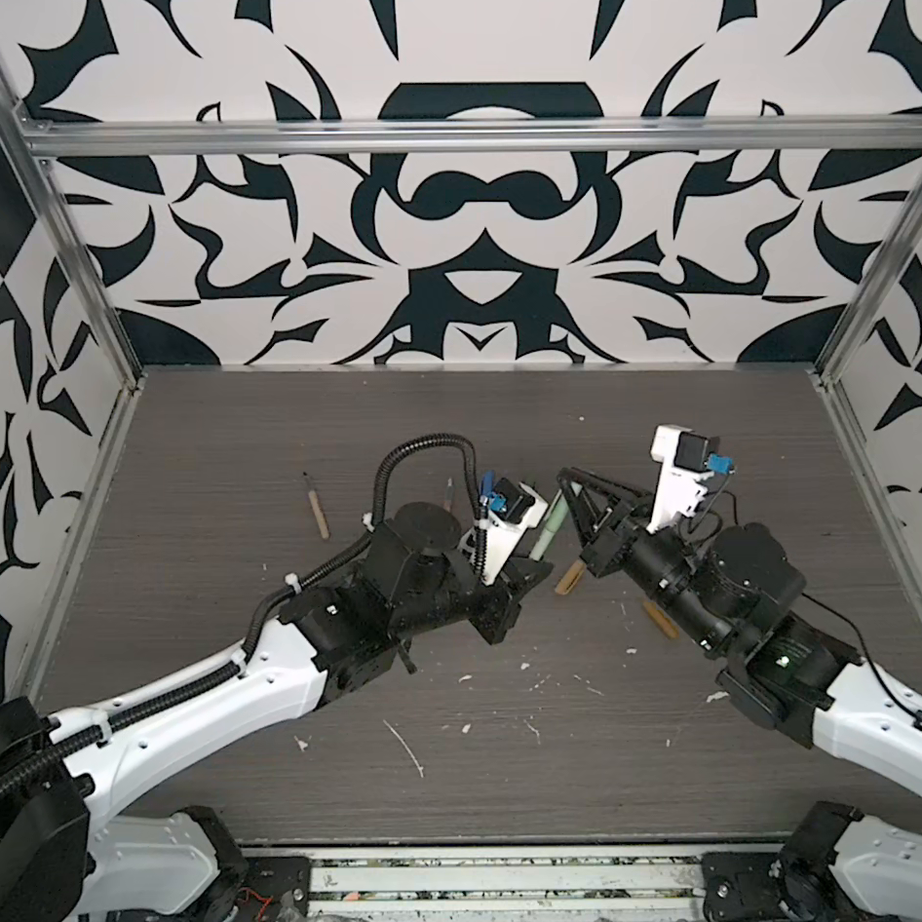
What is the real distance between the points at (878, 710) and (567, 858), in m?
0.400
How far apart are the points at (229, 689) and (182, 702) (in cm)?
3.3
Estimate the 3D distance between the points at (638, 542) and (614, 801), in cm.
35.5
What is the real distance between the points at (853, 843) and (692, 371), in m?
0.806
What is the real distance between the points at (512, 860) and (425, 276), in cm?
81.0
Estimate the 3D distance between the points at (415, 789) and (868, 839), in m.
0.441
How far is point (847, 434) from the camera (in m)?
1.228
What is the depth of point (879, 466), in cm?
118.2
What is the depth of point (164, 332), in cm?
124.4
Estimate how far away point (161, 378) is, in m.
1.276
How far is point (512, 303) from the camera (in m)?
1.192
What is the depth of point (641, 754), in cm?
84.7
